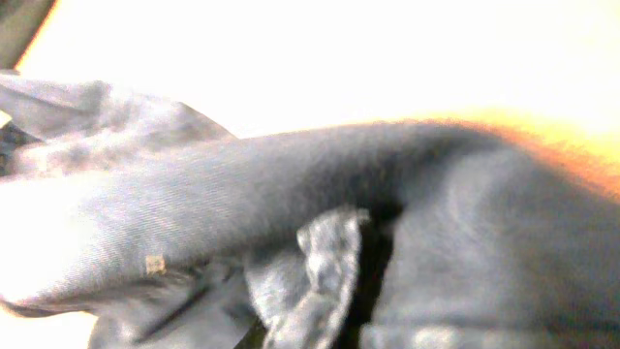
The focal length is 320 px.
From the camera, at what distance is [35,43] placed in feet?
1.124

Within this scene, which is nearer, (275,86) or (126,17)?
(275,86)

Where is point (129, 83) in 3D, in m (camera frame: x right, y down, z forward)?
(-0.157, -0.080, 0.276)

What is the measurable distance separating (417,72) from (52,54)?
366 mm

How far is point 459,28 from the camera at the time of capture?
19.2cm

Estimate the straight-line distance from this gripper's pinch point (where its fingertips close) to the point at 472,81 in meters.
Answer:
0.157

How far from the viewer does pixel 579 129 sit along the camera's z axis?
15.8 centimetres

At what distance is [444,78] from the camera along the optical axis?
0.615 ft

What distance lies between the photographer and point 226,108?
0.235 meters

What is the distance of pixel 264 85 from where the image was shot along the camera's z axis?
0.750 feet

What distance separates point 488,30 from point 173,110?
0.224 metres

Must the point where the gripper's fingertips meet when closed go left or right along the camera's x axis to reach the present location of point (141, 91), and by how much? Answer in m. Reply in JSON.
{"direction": "left", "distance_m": 0.141}

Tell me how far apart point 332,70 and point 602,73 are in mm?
146

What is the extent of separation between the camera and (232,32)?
0.252 meters

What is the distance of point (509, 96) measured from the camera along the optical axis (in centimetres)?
17.3

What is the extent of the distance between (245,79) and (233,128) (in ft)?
0.127

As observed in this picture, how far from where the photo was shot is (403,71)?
197 millimetres

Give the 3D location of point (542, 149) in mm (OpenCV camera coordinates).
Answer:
(122, -12, 161)

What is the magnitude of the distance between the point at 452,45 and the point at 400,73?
0.035m

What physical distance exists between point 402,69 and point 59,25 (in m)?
0.369

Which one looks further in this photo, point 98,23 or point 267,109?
point 98,23

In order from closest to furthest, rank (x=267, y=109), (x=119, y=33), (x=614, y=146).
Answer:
(x=614, y=146) < (x=267, y=109) < (x=119, y=33)

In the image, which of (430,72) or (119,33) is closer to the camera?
(430,72)

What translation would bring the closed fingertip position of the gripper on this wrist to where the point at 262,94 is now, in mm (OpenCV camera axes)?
(-32, -92, 132)

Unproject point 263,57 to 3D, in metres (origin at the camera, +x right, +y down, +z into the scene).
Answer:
(-0.032, -0.087, 0.235)

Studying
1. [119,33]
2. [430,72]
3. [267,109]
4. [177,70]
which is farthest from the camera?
[119,33]
